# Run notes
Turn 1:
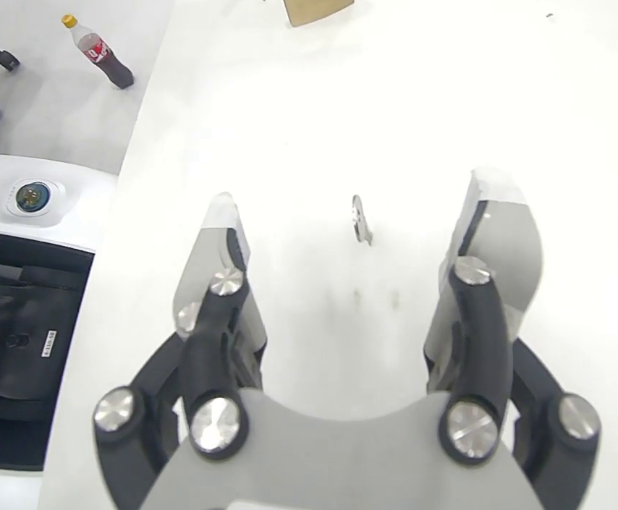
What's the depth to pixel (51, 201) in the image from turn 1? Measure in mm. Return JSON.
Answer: {"result_mm": 545}
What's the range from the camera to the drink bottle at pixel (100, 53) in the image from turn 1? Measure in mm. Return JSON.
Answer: {"result_mm": 992}
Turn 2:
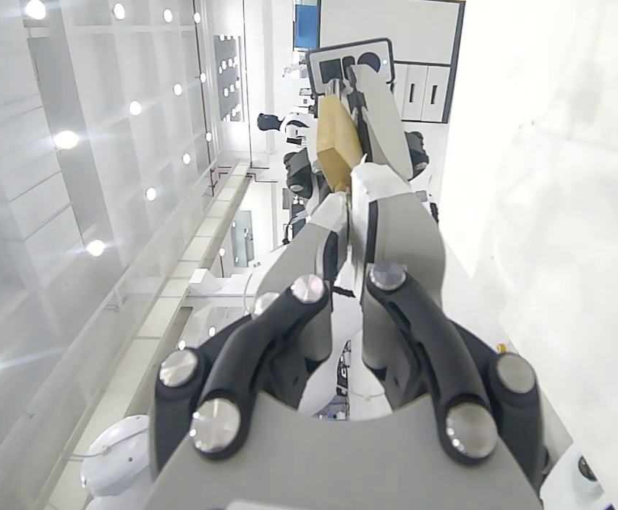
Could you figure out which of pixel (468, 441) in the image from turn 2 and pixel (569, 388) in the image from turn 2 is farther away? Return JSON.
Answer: {"result": "pixel (569, 388) in the image from turn 2"}
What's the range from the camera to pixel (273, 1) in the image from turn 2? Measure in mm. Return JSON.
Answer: {"result_mm": 5685}
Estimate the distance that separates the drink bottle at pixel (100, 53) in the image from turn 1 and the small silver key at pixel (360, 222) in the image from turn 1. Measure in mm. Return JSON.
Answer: {"result_mm": 1206}
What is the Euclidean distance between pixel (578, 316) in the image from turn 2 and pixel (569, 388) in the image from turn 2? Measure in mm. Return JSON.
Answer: {"result_mm": 69}
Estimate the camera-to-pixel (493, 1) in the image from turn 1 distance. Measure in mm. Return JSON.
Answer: {"result_mm": 182}
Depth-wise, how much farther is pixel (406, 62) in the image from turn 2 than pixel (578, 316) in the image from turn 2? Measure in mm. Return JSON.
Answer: {"result_mm": 1859}
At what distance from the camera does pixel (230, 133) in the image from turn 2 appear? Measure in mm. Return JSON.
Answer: {"result_mm": 6568}
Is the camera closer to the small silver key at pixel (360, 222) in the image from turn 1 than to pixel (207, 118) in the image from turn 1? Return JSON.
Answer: {"result": true}
